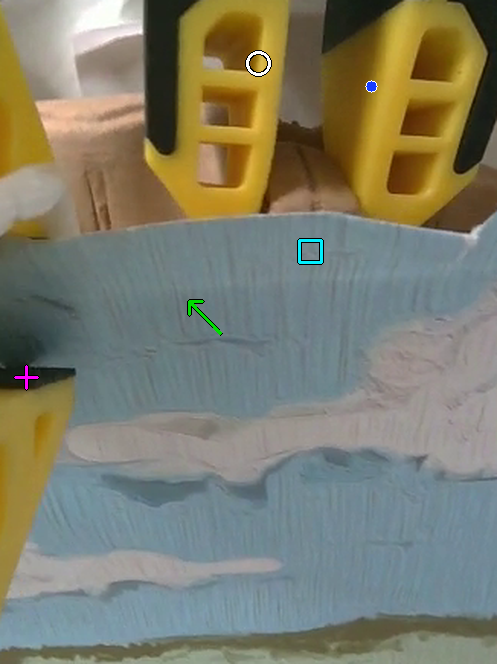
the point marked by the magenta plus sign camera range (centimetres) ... 8.2
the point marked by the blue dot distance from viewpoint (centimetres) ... 12.0
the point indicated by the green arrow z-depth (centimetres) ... 9.2
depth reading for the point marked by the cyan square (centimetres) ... 8.9
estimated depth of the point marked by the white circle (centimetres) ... 10.9
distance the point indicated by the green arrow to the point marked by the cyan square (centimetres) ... 2.0
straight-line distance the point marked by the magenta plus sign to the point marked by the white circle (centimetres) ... 7.0
